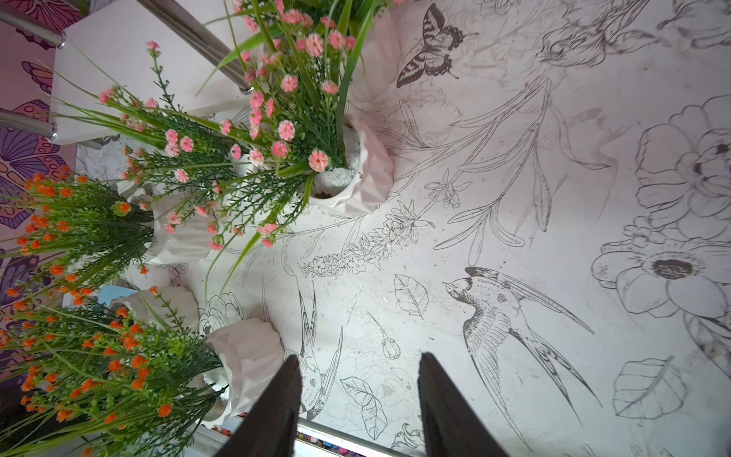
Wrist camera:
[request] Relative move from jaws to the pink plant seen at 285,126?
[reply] 2 inches left, 3 inches up and 4 inches forward
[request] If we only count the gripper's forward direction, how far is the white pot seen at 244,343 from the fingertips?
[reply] 6 inches
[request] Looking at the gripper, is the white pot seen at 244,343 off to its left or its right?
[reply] Left
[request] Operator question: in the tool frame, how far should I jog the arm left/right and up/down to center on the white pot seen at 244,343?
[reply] 5 inches left and 6 inches down
